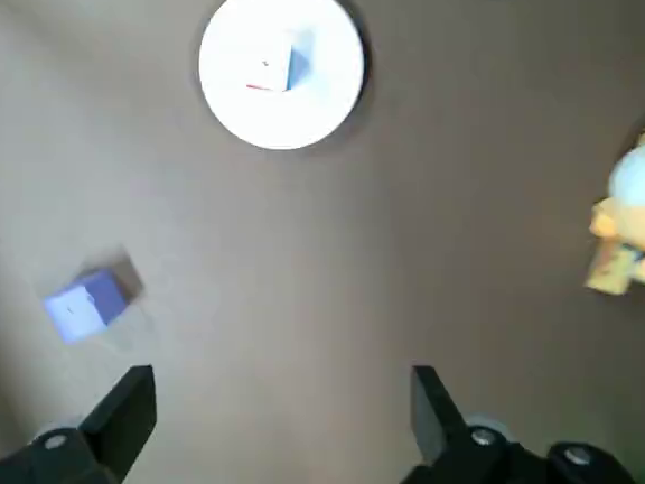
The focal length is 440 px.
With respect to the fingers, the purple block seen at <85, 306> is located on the left.
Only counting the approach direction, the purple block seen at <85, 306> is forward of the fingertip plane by 0.352 m.
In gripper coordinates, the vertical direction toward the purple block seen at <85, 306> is down.
